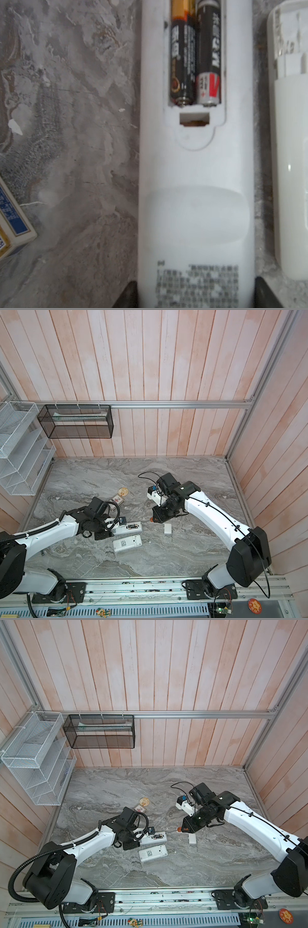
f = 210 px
### which is nearer, point x=28, y=237 or the long white remote control at x=194, y=204
Pretty sure it's the long white remote control at x=194, y=204.

### The long white remote control at x=194, y=204 is how far from point x=150, y=307?
4.0 cm or so.

### point x=49, y=229 vs point x=209, y=99, which is further away
Looks like point x=49, y=229.

### Can you tell me which is farther away, point x=26, y=72 or point x=150, y=307?
The farther one is point x=26, y=72.

### Tell me the distance from the viewpoint to point x=226, y=133.
Maybe 8.1 cm.

